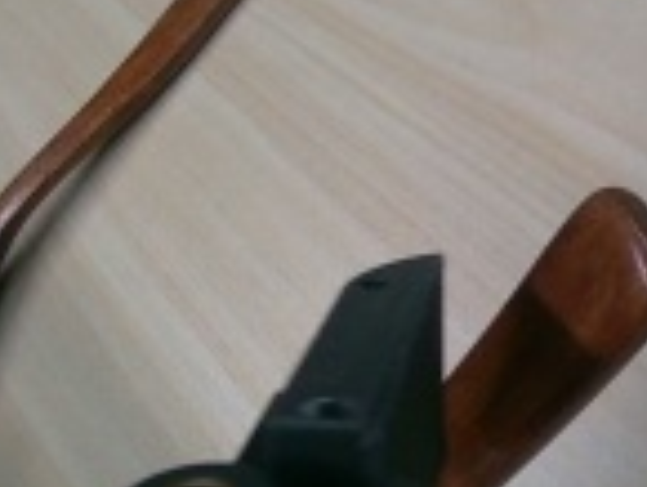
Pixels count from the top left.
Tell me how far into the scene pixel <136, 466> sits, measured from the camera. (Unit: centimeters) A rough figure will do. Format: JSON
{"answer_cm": 21}
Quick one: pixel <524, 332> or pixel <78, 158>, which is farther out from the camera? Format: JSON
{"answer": "pixel <78, 158>"}
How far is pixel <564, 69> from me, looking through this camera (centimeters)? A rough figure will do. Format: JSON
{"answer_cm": 18}
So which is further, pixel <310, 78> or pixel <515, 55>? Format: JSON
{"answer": "pixel <310, 78>"}
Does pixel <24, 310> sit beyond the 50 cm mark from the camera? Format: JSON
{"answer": false}
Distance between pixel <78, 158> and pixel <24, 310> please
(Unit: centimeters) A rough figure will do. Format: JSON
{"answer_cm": 4}
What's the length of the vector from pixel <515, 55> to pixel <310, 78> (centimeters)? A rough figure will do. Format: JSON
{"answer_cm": 5}
